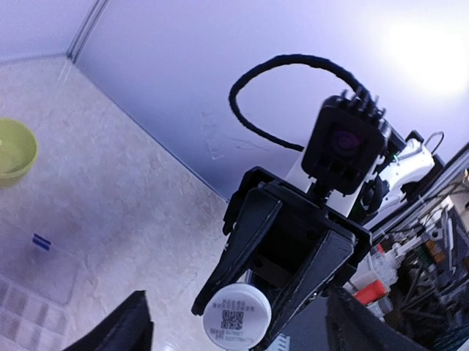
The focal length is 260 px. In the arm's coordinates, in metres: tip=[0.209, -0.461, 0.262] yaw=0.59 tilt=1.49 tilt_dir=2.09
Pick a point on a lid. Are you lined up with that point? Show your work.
Lid: at (238, 312)
Where the gripper would land if it went straight down: (238, 303)
Error right in the picture ≈ -0.001 m
Error up in the picture ≈ -0.004 m
Picture right, in the arm's axes = (cos(yaw), sin(yaw)) = (cos(0.59), sin(0.59)) = (0.831, 0.556)
Picture up, in the arm's axes = (-sin(yaw), cos(yaw)) = (-0.556, 0.831)
Move = error right × picture right + error up × picture up = -0.001 × (0.831, 0.556) + (-0.004) × (-0.556, 0.831) = (0.001, -0.004) m
New position = tip + move = (0.209, -0.461) + (0.001, -0.004) = (0.210, -0.465) m
Distance to move = √(0.001² + (-0.004)²) = 0.004 m
Lined up (within 0.02 m)? 0.004 < 0.02, so yes
